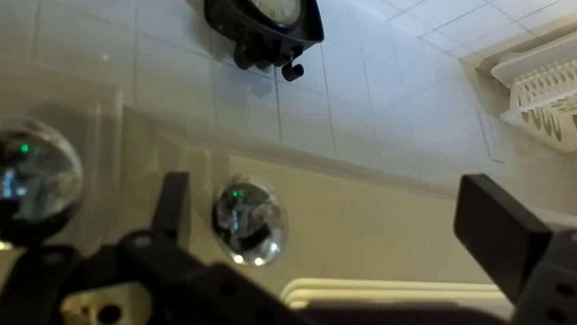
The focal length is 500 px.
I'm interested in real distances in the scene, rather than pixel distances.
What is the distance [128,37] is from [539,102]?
3.194ft

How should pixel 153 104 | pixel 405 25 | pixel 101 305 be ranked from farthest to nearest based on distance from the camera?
1. pixel 405 25
2. pixel 153 104
3. pixel 101 305

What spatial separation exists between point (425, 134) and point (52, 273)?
0.910m

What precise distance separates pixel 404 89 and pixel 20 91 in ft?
2.897

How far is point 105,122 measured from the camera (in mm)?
145

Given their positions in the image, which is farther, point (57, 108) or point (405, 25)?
point (405, 25)

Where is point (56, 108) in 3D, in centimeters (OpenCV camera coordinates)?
(-6.4, -1.5, 13.3)

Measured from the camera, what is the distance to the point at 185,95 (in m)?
0.571

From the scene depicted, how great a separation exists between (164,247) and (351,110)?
71.5cm

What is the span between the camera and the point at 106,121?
0.145 m

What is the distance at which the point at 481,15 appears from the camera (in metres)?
1.005

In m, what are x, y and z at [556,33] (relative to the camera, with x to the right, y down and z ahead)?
(0.558, -0.272, 1.109)

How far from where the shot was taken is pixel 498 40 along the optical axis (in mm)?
1107

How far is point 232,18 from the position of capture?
2.003ft

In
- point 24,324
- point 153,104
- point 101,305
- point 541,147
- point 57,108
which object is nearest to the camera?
point 24,324

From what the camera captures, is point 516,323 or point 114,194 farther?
point 114,194

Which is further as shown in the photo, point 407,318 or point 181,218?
point 181,218

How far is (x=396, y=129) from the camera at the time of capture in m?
0.891

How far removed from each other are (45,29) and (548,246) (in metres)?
0.477

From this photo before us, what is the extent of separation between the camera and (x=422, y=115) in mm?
971

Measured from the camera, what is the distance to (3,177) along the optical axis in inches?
4.36

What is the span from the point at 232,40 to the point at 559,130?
3.734ft

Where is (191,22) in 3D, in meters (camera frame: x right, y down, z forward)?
(-0.122, -0.175, 0.610)
